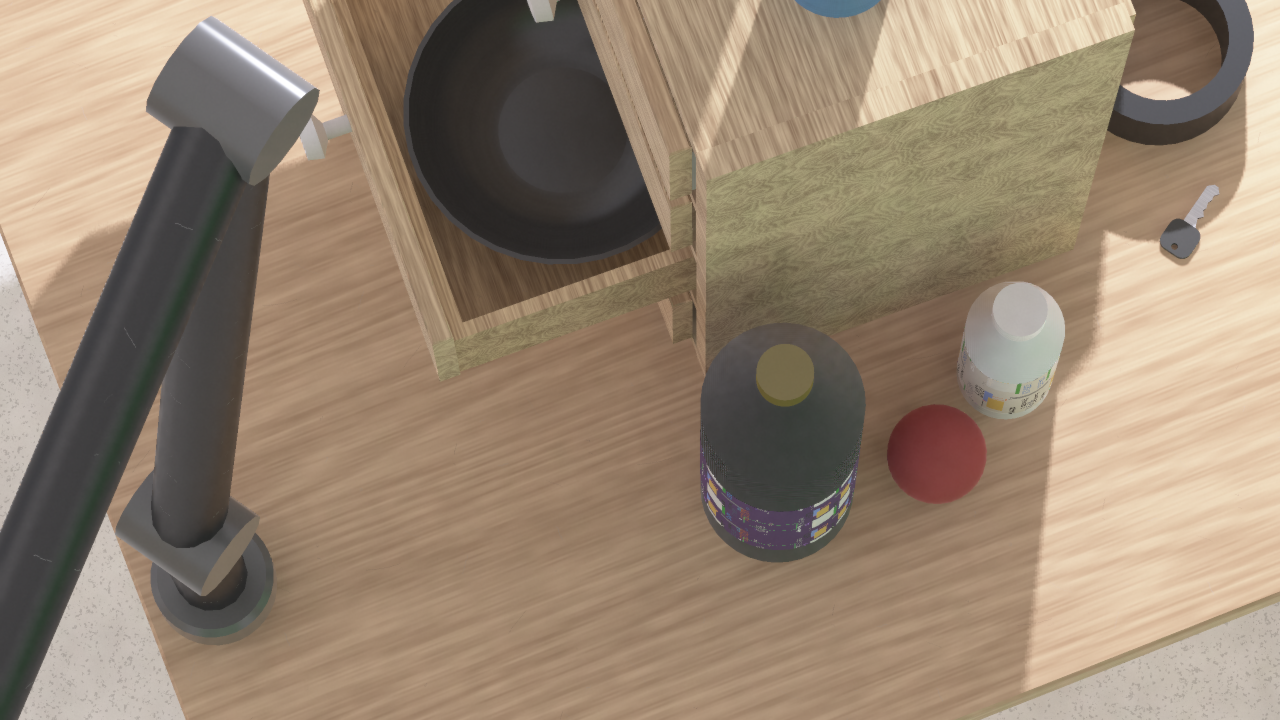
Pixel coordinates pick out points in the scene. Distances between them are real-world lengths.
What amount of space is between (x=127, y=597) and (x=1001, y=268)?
0.901m

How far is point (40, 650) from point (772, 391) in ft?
1.737

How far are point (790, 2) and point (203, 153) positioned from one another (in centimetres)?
40.6

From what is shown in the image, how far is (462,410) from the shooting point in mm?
3225

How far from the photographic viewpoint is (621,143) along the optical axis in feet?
10.229

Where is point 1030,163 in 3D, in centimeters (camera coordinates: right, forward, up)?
(20.8, 298.8, 10.5)

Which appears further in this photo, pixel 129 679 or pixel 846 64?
pixel 129 679

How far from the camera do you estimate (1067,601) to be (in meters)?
3.197

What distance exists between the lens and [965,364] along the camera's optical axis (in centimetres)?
315.7

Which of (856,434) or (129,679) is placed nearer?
(856,434)

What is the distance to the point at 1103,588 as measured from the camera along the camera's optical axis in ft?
10.494

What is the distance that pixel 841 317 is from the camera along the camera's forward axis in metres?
3.195

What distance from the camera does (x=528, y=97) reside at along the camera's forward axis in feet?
10.250

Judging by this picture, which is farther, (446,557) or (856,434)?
(446,557)

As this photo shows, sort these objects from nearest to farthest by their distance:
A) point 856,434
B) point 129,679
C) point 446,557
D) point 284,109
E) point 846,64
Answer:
point 284,109 < point 846,64 < point 856,434 < point 446,557 < point 129,679

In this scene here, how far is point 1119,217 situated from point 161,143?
1.827 ft

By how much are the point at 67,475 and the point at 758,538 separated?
0.714 meters

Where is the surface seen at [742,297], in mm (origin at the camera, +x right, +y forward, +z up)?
(56, 3053, 34)

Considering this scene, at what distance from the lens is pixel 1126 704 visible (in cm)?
386.8

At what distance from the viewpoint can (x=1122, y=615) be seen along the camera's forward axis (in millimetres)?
3195

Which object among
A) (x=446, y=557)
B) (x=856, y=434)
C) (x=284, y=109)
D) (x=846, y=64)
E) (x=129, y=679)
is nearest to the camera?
(x=284, y=109)

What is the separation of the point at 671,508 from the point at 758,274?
242 millimetres

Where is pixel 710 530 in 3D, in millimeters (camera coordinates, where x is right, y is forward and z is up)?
(40, 3208, -97)
